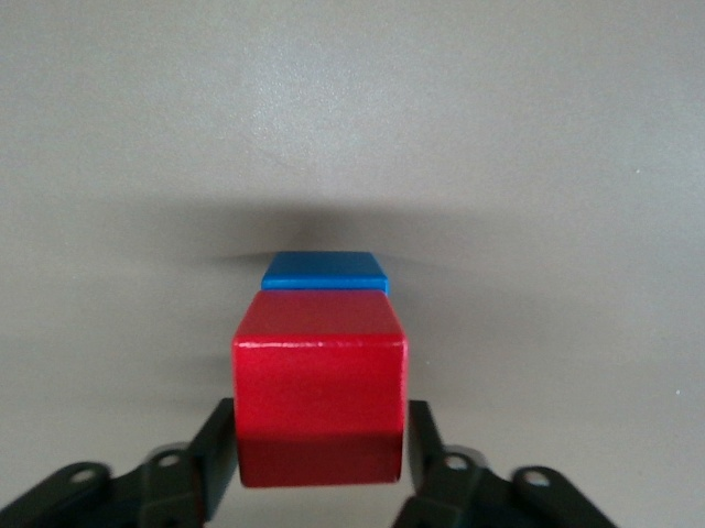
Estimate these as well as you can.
in gripper frame, up/down to the blue block at pixel (325, 272)?
Up: 56 mm
in gripper frame, up/down to the red block at pixel (321, 385)?
Up: 30 mm
How much left-right adjustment before the fingers are lined up with the blue block at pixel (325, 272)?
Left: 1 mm
